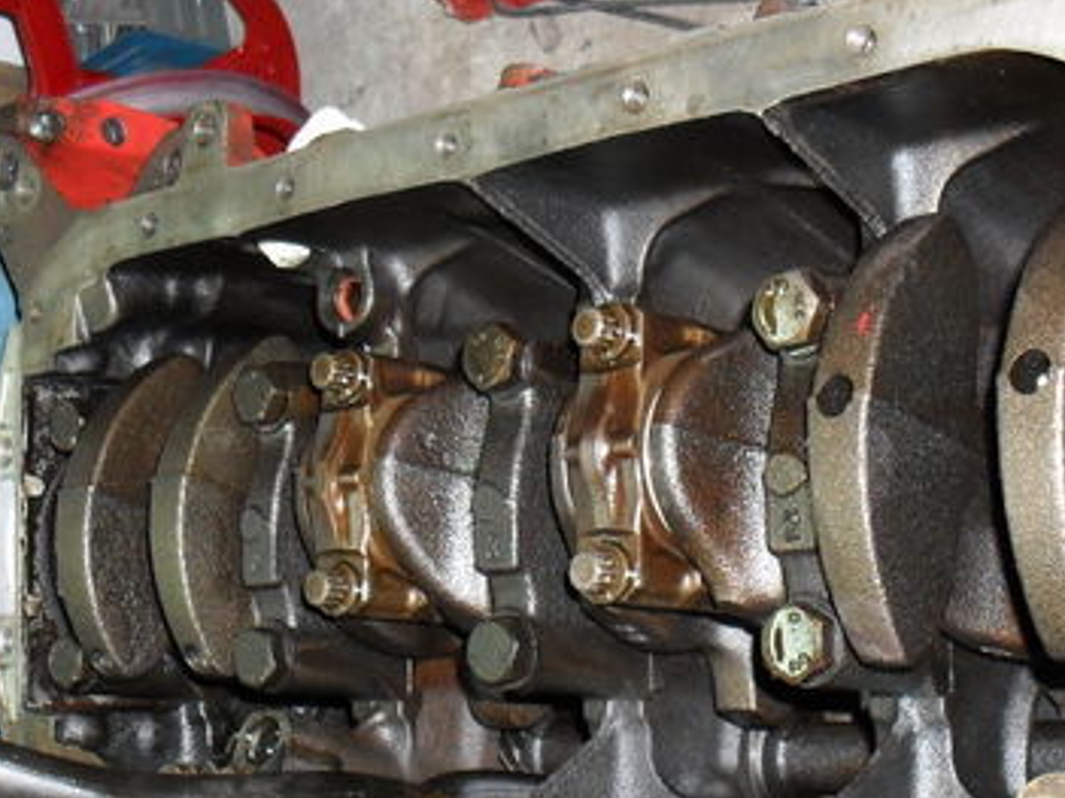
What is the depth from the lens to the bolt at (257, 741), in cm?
69.0
